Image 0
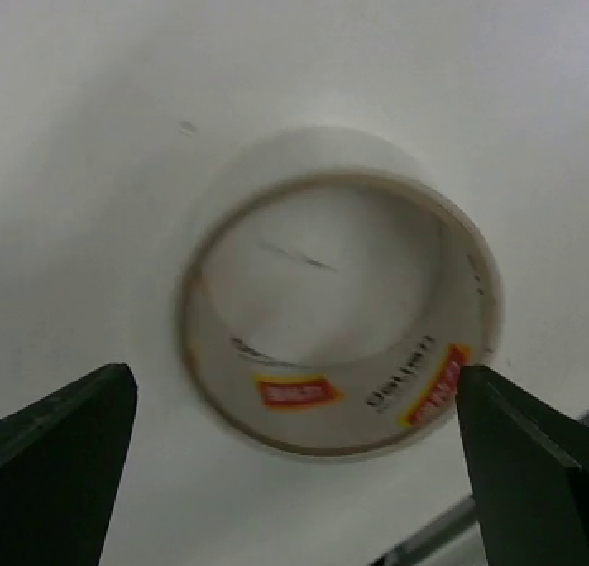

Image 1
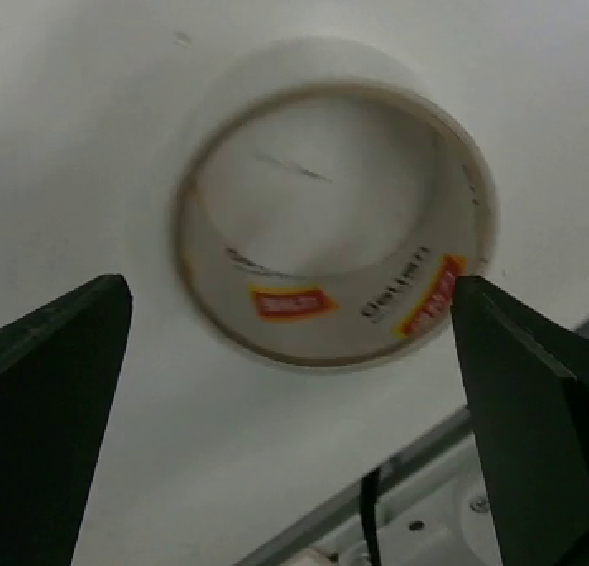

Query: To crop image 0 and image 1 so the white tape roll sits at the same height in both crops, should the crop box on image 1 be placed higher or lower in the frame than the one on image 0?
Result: higher
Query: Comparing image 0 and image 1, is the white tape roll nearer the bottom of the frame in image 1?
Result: no
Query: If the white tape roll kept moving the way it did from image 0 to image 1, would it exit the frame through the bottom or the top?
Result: the top
